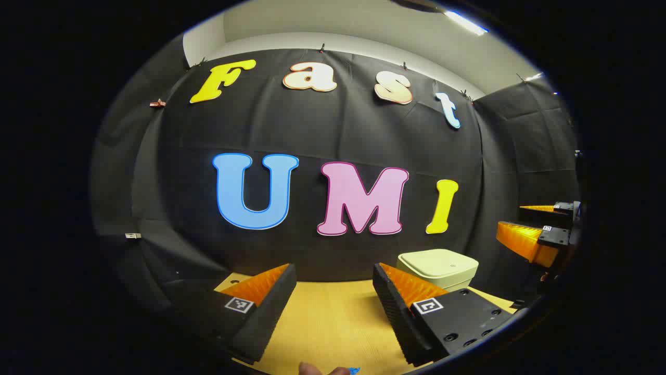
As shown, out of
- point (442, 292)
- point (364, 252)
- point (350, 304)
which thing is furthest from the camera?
point (364, 252)

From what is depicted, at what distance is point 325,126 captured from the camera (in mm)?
595

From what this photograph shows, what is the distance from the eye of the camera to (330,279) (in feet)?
2.098

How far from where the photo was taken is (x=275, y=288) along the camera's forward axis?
0.100m

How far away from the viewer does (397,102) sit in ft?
2.138

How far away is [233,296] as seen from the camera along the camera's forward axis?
0.070 metres

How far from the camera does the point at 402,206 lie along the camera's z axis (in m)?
0.666

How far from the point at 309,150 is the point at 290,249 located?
435 mm

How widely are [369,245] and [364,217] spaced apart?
0.138m

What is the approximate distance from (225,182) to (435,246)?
3.271 feet

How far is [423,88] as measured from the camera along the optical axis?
684 mm

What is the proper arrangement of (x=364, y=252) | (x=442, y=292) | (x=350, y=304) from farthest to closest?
(x=364, y=252), (x=350, y=304), (x=442, y=292)

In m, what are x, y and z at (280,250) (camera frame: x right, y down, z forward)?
(-0.211, 0.251, 0.592)

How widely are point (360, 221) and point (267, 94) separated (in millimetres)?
711

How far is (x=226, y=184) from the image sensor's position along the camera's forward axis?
0.523 metres

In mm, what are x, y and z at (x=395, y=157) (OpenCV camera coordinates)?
(253, -172, 647)

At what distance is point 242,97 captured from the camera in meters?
0.521

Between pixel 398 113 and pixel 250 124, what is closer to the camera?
pixel 250 124

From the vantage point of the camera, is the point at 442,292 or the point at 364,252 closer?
the point at 442,292

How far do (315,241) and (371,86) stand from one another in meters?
0.831

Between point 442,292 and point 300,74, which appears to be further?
point 300,74

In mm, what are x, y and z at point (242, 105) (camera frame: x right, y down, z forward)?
(-382, -411, 523)

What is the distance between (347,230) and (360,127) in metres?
0.469
